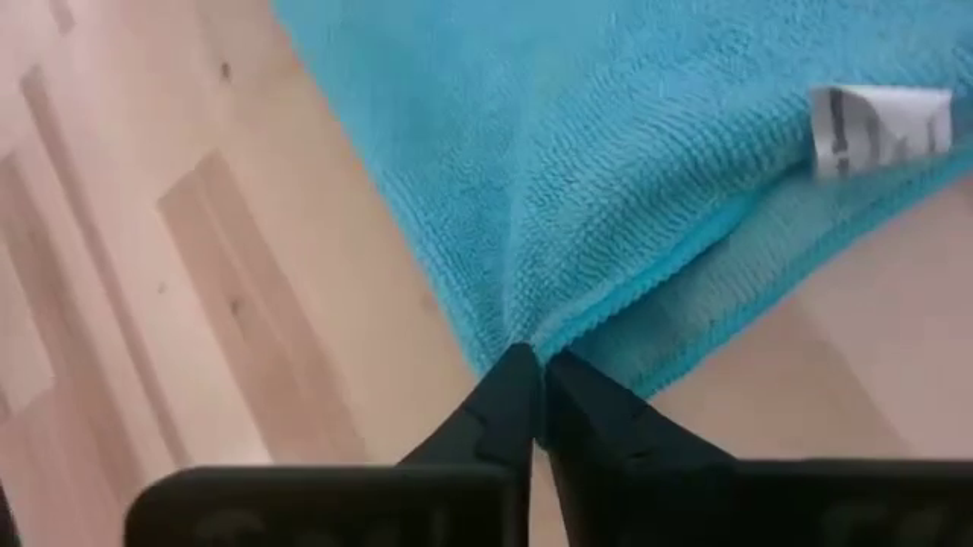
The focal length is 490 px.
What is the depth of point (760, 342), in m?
0.133
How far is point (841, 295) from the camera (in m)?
0.128
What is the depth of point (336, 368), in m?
0.172
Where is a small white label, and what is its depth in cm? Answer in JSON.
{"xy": [879, 123], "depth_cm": 10.6}
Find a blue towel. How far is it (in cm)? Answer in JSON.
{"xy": [579, 129], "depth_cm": 13.2}
